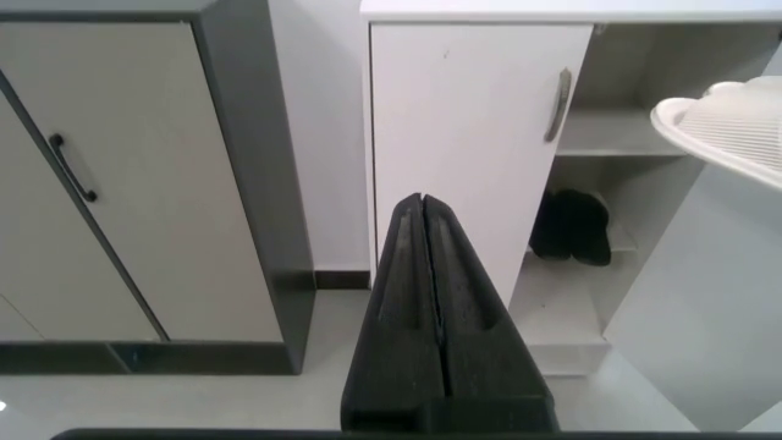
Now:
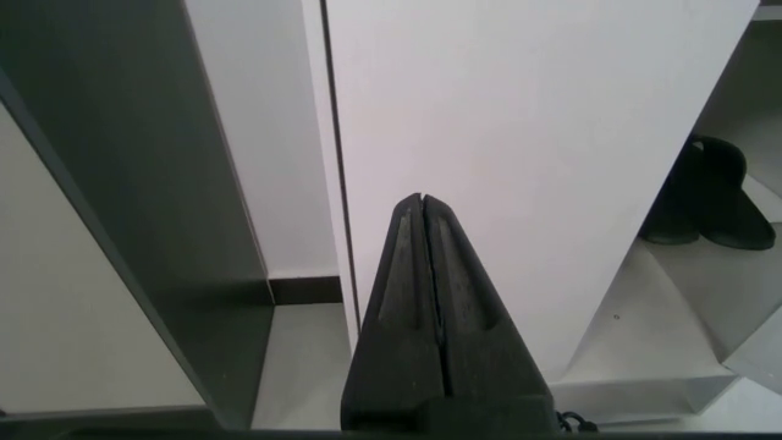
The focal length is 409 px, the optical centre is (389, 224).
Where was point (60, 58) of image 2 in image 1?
[253, 165]
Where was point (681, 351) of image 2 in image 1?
[578, 328]
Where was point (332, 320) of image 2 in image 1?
[356, 303]
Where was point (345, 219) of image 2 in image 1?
[377, 242]
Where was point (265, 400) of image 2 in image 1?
[311, 351]
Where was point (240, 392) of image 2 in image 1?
[298, 342]
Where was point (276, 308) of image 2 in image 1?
[317, 292]
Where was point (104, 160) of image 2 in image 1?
[261, 208]
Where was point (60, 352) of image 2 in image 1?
[214, 305]
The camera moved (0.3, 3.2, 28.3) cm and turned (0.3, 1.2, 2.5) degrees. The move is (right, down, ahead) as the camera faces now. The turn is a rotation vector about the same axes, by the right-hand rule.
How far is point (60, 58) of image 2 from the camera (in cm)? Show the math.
Same point in image 1: (253, 165)
Lens distortion: small
Without the rotation = (253, 165) rotated by (-0.3, -1.2, -2.5) degrees = (241, 173)
Parallax in x = 241 - 60 = 181 px
Pixels from centre = 241 - 389 = -148 px
Depth = (focal length * move right - pixels from centre * move ahead) / parallax = (409 * 0.3 - (-148) * 28.3) / 181 = (122.7 - (-4188.4)) / 181 = 4311.1 / 181 = 23.8 cm
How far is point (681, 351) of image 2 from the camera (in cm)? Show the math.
Same point in image 1: (578, 328)
Lens distortion: small
Without the rotation = (578, 328) rotated by (-0.3, -1.2, -2.5) degrees = (572, 321)
Parallax in x = 572 - 681 = -109 px
Pixels from centre = 572 - 389 = 183 px
Depth = (focal length * move right - pixels from centre * move ahead) / parallax = (409 * 0.3 - 183 * 28.3) / (-109) = (122.7 - 5178.9) / (-109) = -5056.2 / (-109) = 46.4 cm
